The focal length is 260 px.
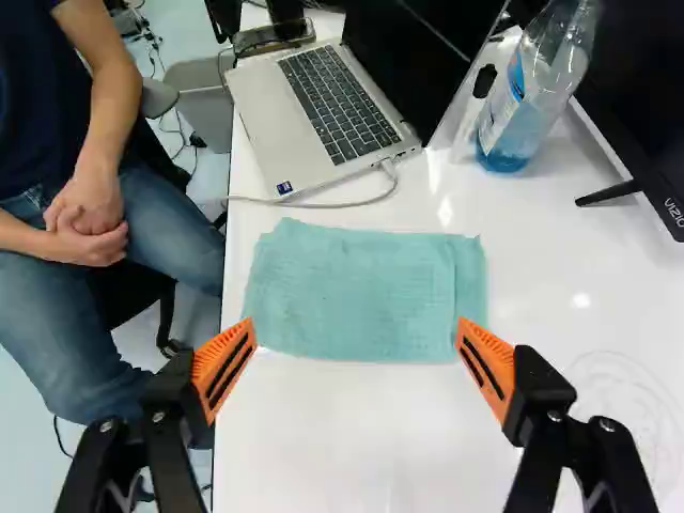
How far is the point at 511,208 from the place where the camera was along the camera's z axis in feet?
1.03

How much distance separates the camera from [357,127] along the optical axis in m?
0.37

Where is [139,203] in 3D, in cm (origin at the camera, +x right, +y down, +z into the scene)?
(-44.0, -13.1, 52.1)

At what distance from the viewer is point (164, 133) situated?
1.55m

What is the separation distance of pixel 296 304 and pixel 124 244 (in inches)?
18.82

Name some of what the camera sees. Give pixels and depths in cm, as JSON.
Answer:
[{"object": "green towel", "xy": [357, 294], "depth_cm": 26.1}, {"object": "bottle", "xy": [508, 133], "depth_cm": 28.8}, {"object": "laptop", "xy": [271, 140], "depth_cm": 36.5}, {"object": "table", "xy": [322, 429], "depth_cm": 22.6}]

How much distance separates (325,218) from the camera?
0.32 metres

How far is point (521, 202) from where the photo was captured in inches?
12.54

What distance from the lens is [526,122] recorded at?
271mm

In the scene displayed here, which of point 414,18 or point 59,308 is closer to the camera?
point 414,18

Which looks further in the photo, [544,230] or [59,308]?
[59,308]

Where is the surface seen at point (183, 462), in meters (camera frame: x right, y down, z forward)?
(-0.059, 0.068, 0.087)

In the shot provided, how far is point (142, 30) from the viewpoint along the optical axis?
200.6 cm

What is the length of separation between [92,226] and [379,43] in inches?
23.17

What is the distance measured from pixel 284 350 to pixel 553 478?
0.706ft

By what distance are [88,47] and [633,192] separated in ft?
2.94

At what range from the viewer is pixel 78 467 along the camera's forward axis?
8.3 cm
